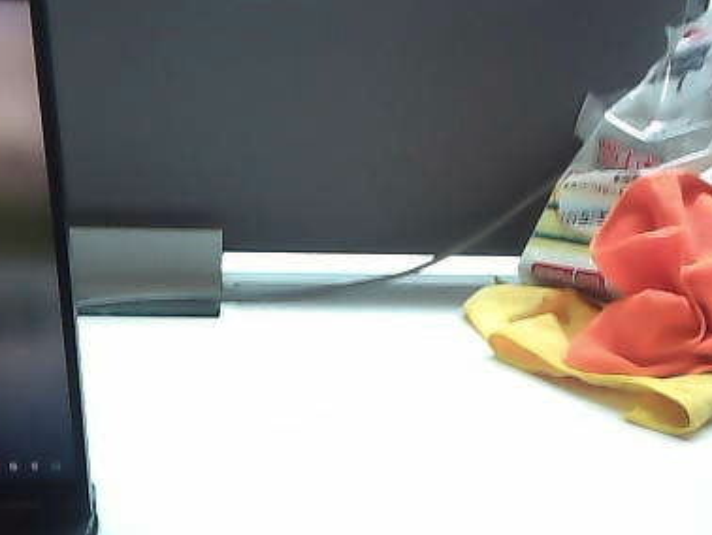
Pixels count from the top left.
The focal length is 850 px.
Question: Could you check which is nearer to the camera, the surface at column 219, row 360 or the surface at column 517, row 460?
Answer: The surface at column 517, row 460.

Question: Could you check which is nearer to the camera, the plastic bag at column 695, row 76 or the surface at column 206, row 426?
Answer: The surface at column 206, row 426.

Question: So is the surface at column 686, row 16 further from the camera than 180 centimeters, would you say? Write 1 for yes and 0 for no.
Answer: 0

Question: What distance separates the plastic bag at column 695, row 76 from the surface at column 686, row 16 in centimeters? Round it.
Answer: 8 centimeters.

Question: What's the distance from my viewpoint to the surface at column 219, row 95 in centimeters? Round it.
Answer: 78 centimeters.

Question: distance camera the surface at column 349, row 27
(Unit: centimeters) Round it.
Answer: 77 centimeters.

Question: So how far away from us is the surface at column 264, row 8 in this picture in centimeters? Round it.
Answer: 76 centimeters.

